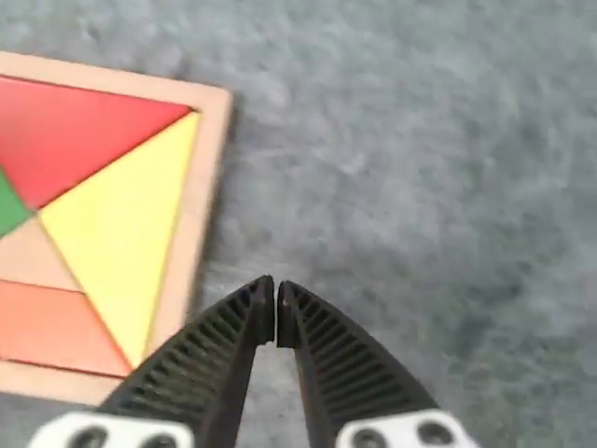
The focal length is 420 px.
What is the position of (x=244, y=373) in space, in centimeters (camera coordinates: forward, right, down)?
(10.2, -1.2, 3.7)

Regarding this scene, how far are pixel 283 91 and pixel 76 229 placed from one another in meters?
0.094

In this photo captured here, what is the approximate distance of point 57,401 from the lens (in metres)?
0.151

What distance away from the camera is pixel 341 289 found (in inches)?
6.30

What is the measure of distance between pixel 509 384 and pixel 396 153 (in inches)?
3.74

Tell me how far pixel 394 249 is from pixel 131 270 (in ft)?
0.320

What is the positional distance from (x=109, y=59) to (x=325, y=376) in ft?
0.503

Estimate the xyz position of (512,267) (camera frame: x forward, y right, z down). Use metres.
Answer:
(0.162, 0.083, 0.019)

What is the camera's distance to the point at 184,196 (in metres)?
0.155

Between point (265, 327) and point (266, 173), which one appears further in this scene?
point (266, 173)

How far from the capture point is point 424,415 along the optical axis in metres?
0.076

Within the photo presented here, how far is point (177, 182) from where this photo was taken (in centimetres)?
15.6

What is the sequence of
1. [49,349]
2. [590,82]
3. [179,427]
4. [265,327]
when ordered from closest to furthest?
[179,427] < [265,327] < [49,349] < [590,82]

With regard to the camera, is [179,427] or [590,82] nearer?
[179,427]

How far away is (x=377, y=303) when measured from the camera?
0.524 ft

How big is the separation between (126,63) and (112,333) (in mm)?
106

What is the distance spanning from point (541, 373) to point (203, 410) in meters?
0.134

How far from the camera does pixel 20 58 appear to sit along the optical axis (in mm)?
165

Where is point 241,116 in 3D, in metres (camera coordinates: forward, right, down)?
(0.170, -0.021, -0.041)

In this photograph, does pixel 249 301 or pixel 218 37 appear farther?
pixel 218 37

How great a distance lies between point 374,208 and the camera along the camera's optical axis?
0.543 feet

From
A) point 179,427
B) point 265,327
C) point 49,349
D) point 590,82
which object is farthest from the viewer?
point 590,82

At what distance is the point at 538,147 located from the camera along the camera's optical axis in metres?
0.170
